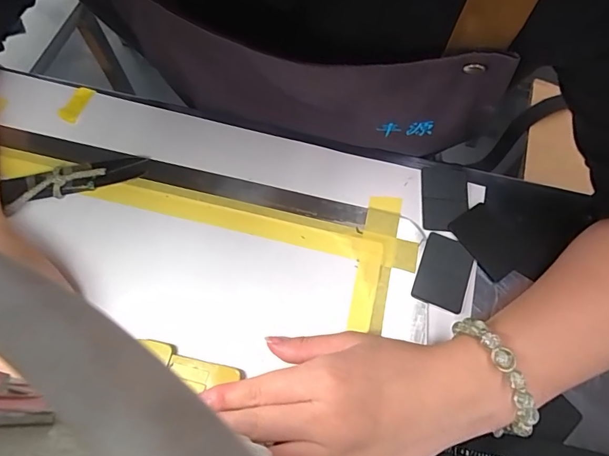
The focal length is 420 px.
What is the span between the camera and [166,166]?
1.045 feet

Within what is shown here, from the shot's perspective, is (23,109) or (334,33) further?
(23,109)

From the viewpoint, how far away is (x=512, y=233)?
31.5 centimetres

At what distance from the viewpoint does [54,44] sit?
29.60 inches

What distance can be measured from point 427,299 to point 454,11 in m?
0.179

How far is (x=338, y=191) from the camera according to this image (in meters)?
0.327

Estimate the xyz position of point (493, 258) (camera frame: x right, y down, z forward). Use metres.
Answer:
(0.141, 0.023, 0.310)

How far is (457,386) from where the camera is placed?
0.729 ft

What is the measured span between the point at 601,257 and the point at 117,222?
1.055 feet

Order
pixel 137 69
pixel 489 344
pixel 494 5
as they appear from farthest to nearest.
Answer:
pixel 137 69
pixel 489 344
pixel 494 5

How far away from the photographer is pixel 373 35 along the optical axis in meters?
0.245

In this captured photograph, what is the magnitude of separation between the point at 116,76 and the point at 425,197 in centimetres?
83.9

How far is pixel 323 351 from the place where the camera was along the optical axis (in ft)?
0.804

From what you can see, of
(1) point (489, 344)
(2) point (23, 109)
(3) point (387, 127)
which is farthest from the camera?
(2) point (23, 109)

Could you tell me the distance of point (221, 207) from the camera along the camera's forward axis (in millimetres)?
312

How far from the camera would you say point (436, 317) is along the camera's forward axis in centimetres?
28.3

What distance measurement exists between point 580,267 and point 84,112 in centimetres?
38.3

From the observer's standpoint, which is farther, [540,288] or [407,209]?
[407,209]

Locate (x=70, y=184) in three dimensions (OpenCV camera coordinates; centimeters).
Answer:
(-17.2, -3.2, 30.6)

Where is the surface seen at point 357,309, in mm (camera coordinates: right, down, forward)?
(36, 56, 283)

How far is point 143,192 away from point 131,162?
0.025 metres

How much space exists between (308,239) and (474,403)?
14.7cm

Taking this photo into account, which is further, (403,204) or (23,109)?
(23,109)
